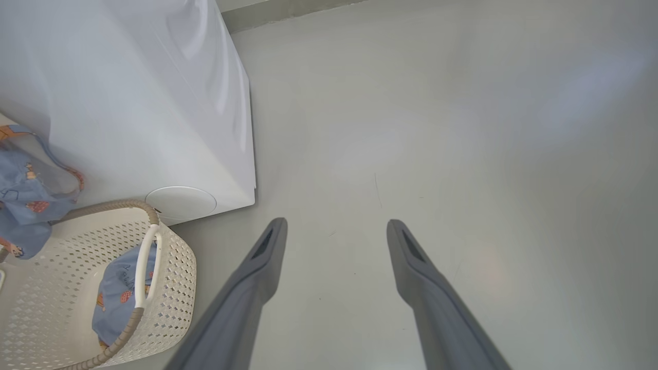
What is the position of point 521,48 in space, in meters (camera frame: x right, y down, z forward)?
(0.484, -0.344, 0.606)

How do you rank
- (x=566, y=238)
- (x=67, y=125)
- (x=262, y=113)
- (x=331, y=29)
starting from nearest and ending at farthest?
(x=67, y=125) < (x=566, y=238) < (x=262, y=113) < (x=331, y=29)

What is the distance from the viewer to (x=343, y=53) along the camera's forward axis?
69.7cm

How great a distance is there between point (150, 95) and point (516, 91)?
0.667 m

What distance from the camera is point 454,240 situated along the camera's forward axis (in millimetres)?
395

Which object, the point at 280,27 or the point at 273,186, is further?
the point at 280,27

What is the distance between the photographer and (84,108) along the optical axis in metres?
0.249

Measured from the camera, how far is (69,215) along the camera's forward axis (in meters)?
0.368

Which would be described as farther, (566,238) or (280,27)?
(280,27)

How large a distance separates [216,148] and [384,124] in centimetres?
35.1

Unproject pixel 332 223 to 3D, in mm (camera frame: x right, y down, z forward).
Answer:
(7, 69, 444)

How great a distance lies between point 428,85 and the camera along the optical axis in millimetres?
583

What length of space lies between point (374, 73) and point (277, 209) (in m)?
0.423

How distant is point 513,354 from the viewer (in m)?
0.308

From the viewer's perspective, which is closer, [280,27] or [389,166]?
[389,166]

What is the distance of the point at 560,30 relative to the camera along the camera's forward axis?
0.621m

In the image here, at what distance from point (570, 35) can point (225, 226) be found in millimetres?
952

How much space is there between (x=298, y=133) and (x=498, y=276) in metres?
0.454

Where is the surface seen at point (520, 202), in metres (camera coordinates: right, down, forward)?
(0.318, 0.028, 0.408)

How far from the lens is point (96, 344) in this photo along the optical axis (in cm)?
39.3

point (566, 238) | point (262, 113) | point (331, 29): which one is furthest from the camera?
point (331, 29)

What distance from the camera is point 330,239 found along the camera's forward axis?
0.430 m

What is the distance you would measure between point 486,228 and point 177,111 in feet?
1.518
